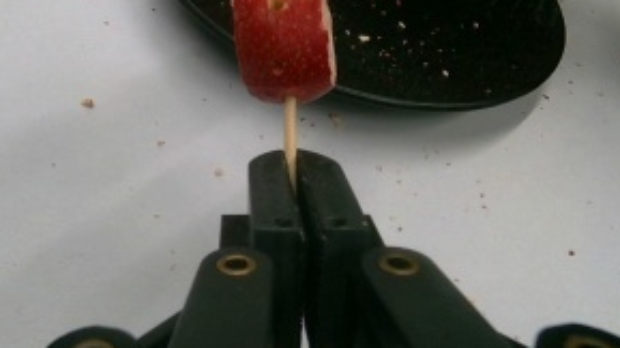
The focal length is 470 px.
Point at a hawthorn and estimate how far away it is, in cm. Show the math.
Position in the image: (282, 33)
Endpoints: (234, 36), (330, 29)
Apparent span = √((330 - 234)² + (36 - 29)²) = 96 px
Real span ≈ 1.9 cm
Depth = focal length · real span / apparent span = 470 · 1.9 / 96 = 9.3 cm
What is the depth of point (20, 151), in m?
0.16
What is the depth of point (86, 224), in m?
0.15
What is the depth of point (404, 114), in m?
0.20
